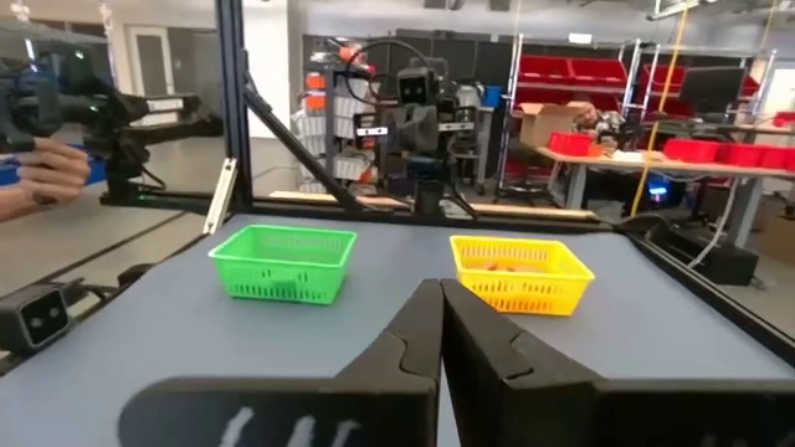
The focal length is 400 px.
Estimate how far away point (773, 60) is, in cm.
390.7
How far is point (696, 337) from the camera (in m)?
0.438
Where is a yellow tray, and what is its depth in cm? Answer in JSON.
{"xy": [542, 289], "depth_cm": 44.3}
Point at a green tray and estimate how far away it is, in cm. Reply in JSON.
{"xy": [280, 262], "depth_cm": 43.1}
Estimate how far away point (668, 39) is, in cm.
410.0
